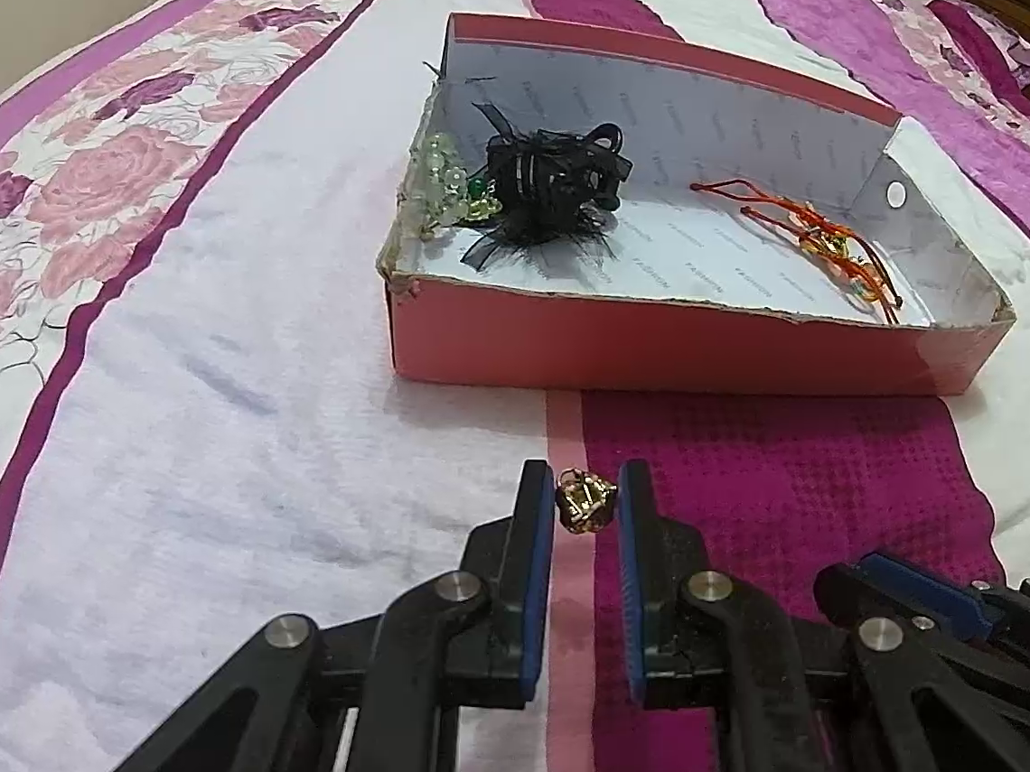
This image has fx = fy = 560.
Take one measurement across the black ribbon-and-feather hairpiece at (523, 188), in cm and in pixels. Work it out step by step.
True span ~ 7.0 cm
Edges: (471, 184), (619, 198)
Apparent span = sqrt((619 - 471)**2 + (198 - 184)**2) = 149 px
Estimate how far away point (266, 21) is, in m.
0.432
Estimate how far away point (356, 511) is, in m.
0.145
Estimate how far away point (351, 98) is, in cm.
32.0
